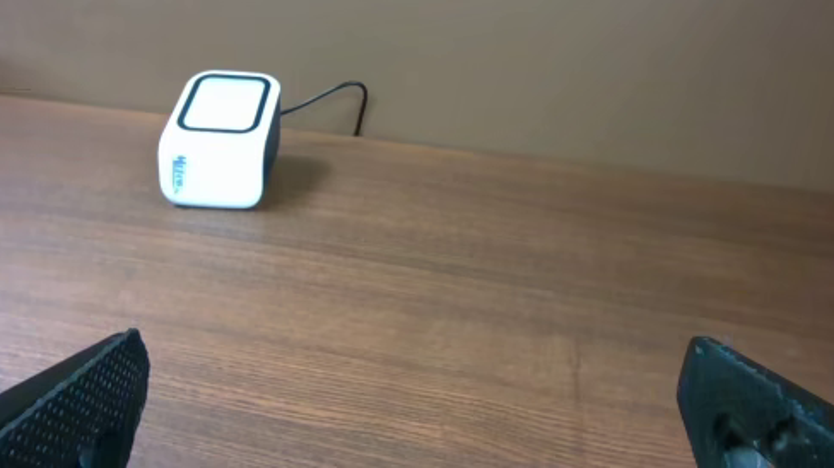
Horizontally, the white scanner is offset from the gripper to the left.
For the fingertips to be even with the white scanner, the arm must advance 35.9 centimeters.
